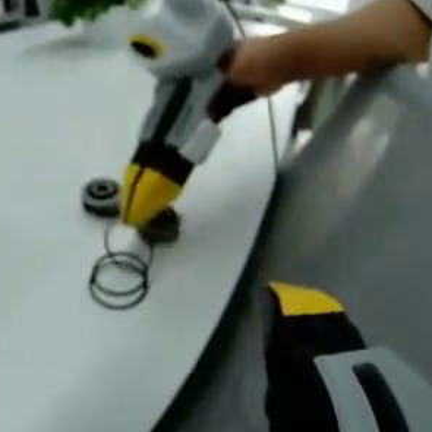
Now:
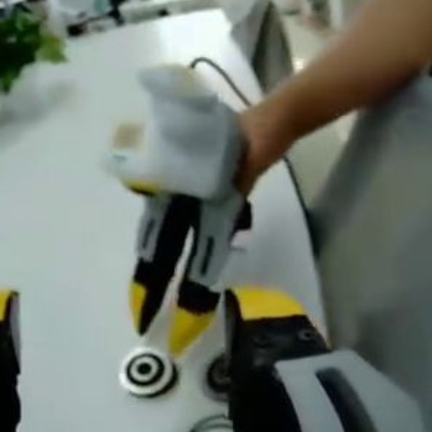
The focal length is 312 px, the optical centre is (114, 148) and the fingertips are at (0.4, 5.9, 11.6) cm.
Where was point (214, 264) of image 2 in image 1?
[188, 126]
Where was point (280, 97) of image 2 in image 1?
[283, 38]
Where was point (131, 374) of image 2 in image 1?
[91, 190]
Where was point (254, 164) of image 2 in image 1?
[247, 73]
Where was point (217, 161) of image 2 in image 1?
[205, 34]
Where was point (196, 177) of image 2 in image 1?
[188, 41]
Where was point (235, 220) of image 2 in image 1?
[213, 94]
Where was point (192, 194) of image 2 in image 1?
[185, 62]
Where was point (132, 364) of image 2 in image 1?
[94, 184]
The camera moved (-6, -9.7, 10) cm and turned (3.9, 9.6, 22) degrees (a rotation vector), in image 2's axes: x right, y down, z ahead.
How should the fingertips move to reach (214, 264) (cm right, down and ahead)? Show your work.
Same point in image 1: (188, 126)
Lens distortion: too large to triangulate
Estimated depth: about 18.8 cm
Right of the camera: about 6.6 cm
Down from the camera: about 7.6 cm
Offset = (right, down, depth) - fingertips = (6.6, 7.6, 18.8) - (0.4, 5.9, 11.6) = (6.2, 1.7, 7.2) cm
Would the fingertips close on that exact spot? no
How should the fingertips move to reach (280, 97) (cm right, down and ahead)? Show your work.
Same point in image 1: (283, 38)
Lens distortion: significant, but it mostly cancels in the depth
Without the rotation = (283, 38) rotated by (-3.9, -9.6, -22) degrees = (175, 26)
Parallax in x = 175 - 280 = -105 px
Pixels from centre = 175 - 114 = 61 px
Depth = (focal length * move right - pixels from centre * move ahead) / parallax = (312 * (-6) - 61 * 10) / (-105) = (-1872 - 610) / (-105) = -2482 / (-105) = 23.6 cm
Right of the camera: about 14.1 cm
Down from the camera: about -4.3 cm
Offset = (right, down, depth) - fingertips = (14.1, -4.3, 23.6) - (0.4, 5.9, 11.6) = (13.7, -10.2, 12.0) cm
Would the fingertips close on that exact spot? no
